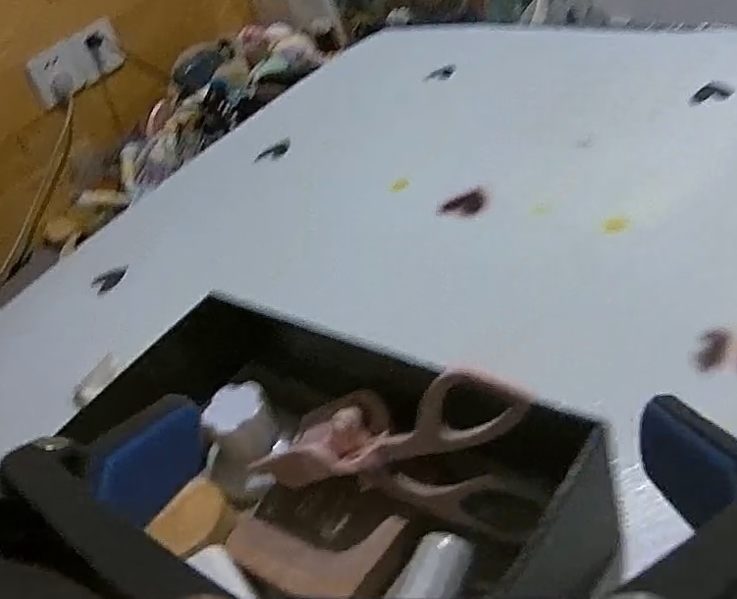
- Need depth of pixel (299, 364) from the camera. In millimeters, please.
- 309 mm
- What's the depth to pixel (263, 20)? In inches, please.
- 50.7 in
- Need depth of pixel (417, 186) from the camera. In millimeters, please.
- 477 mm
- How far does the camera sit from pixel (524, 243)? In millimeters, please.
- 394 mm
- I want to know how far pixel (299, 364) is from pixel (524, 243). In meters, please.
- 0.154 m
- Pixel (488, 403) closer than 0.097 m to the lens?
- No
